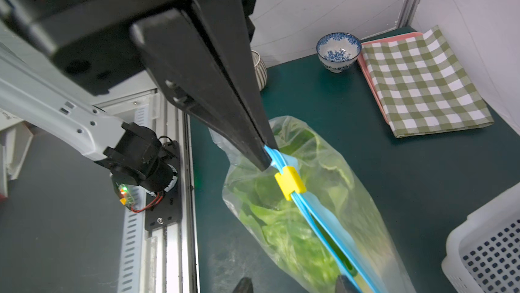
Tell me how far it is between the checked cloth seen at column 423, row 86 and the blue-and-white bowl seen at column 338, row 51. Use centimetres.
24.8 cm.

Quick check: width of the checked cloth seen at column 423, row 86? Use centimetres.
23.6 cm.

